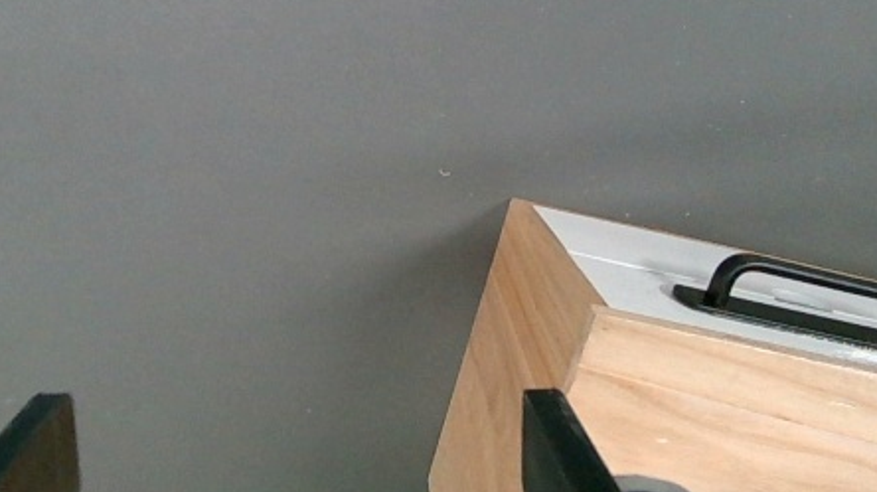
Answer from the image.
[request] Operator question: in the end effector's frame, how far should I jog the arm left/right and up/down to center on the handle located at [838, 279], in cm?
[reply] Shift 29 cm to the right and 3 cm down.
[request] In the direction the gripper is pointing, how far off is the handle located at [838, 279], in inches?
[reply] Still 11 in.
